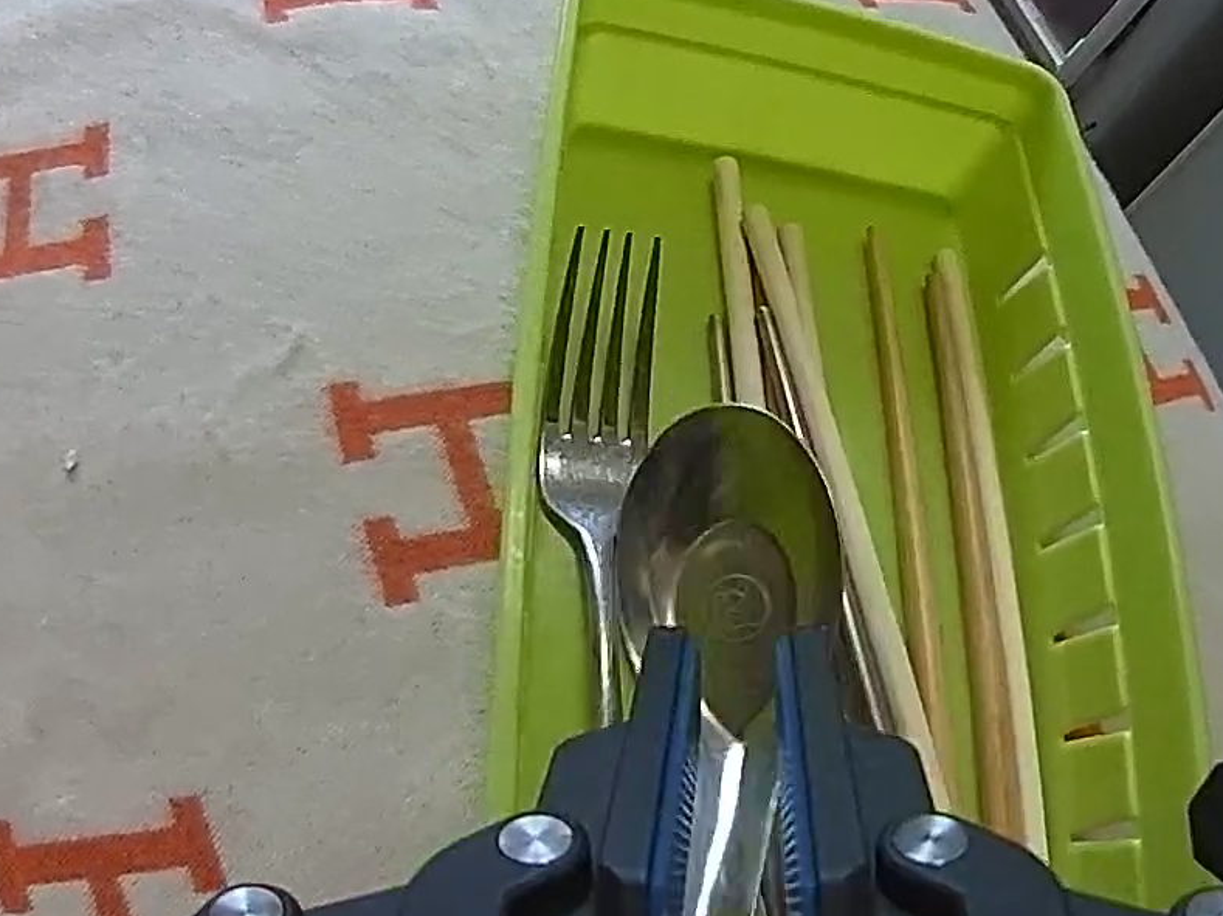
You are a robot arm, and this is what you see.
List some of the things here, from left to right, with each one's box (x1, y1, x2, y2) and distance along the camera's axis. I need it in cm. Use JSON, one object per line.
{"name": "metal fork", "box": [538, 228, 660, 724], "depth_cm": 17.8}
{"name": "wooden chopstick", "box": [713, 157, 766, 409], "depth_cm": 19.8}
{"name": "wooden chopstick", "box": [744, 205, 942, 800], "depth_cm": 16.6}
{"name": "wooden chopstick", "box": [863, 228, 967, 812], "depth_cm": 18.4}
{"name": "wooden chopstick", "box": [928, 248, 1048, 859], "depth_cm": 17.3}

